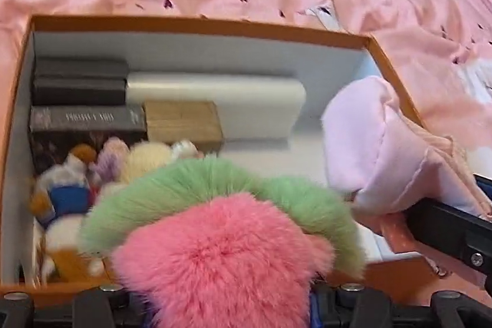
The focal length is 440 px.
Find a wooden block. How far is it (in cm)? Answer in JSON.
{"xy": [181, 121], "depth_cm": 34.2}
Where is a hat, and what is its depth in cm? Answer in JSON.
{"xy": [380, 155], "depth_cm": 14.9}
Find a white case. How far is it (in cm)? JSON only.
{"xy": [210, 93], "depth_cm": 36.9}
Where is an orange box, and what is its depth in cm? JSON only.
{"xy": [198, 26], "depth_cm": 33.8}
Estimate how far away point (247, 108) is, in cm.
38.5
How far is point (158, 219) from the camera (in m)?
0.130
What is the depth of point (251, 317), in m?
0.103
